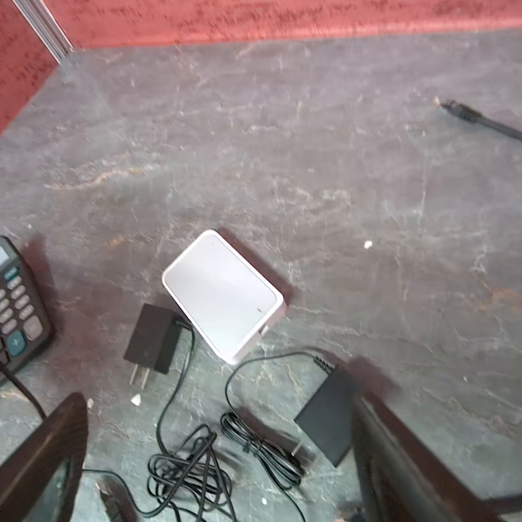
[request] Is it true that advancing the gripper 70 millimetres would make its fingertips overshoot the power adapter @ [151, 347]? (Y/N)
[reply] N.
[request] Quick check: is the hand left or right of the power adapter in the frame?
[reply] Right.
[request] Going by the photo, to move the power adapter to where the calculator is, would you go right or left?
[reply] Left.
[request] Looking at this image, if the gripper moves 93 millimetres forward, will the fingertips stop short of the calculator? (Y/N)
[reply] Y.
